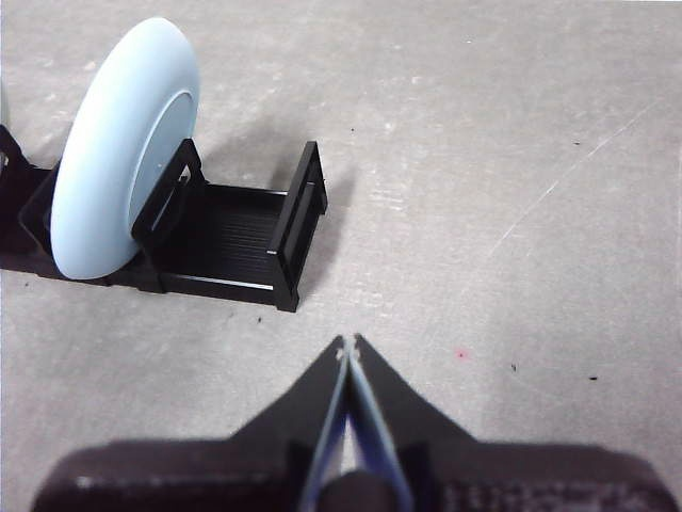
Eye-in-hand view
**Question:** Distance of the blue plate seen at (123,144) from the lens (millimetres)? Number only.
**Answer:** 285

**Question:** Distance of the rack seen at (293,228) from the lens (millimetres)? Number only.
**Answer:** 375

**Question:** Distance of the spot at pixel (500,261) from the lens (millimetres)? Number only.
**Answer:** 401

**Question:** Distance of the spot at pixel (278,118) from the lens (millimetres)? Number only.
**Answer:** 540

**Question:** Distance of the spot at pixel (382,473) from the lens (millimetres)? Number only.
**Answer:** 86

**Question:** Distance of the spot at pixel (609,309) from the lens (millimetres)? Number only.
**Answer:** 367

